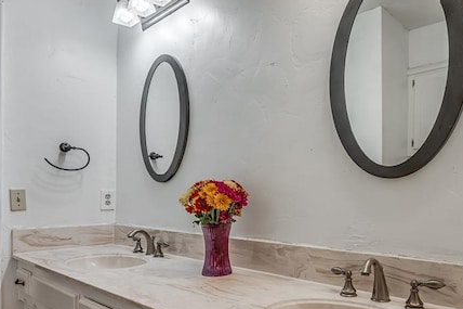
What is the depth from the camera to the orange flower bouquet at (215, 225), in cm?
138.9
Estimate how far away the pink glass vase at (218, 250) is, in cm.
139.4
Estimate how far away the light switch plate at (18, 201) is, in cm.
191.2
